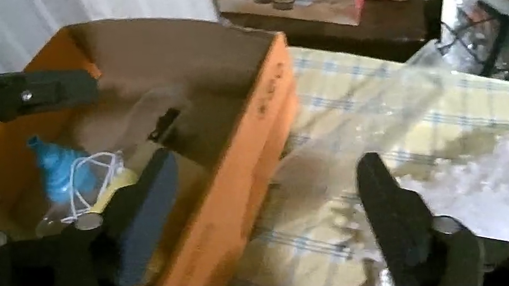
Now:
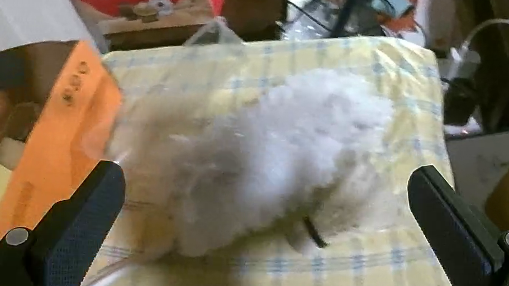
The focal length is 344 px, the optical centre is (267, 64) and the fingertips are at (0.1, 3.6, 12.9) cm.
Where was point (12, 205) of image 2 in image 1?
[187, 256]
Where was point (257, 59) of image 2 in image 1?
[454, 92]
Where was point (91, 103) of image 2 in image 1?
[278, 114]
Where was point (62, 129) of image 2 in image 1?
[252, 147]
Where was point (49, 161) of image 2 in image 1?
[234, 189]
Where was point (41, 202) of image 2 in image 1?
[215, 246]
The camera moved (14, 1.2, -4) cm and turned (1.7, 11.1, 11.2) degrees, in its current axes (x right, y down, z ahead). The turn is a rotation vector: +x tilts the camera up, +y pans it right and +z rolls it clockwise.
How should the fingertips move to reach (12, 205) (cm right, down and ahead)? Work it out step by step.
In image 1: (187, 256)
Lens distortion: too large to triangulate
Depth ≈ 18.8 cm
Right of the camera ≈ -19.1 cm
Down from the camera ≈ 10.6 cm
From the fingertips = (right, down, depth) − fingertips = (-19.1, 10.6, 18.8) − (0.1, 3.6, 12.9) = (-19.2, 7.0, 5.9) cm
Between the fingers? no
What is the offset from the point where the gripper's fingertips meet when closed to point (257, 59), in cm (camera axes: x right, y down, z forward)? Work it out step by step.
In image 1: (454, 92)
Lens distortion: too large to triangulate
Depth ≈ 37.8 cm
Right of the camera = (x − centre x) × depth ÷ focal length = (257 − 267) × 37.8 ÷ 344 = -1.1 cm
Down from the camera = (y − centre y) × depth ÷ focal length = (59 − 64) × 37.8 ÷ 344 = -0.5 cm
From the fingertips = (right, down, depth) − fingertips = (-1.1, -0.5, 37.8) − (0.1, 3.6, 12.9) = (-1.2, -4.1, 24.9) cm
Between the fingers? no
